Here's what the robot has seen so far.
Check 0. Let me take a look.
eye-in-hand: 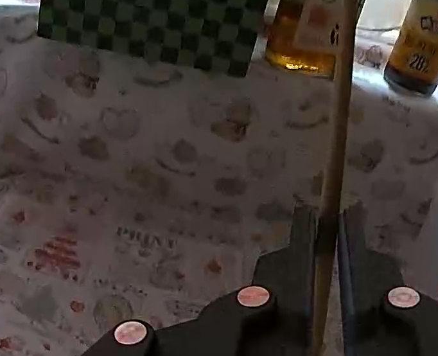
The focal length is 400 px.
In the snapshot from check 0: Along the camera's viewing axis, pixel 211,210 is 38.7 centimeters out.
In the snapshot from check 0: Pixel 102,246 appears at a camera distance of 31.7 centimeters.
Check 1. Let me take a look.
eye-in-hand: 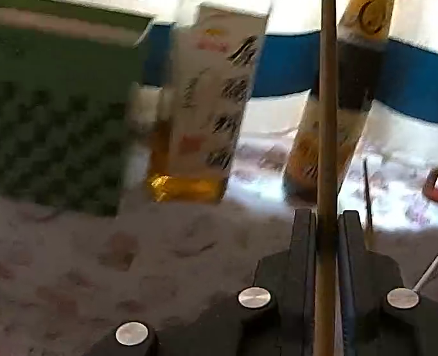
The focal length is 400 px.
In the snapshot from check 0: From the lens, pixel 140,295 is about 28.3 centimeters away.
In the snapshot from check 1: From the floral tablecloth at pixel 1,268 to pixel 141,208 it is 16.1 centimeters.
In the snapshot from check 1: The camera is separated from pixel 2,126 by 25.1 centimeters.
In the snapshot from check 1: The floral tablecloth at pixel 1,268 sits 32.9 centimeters from the camera.
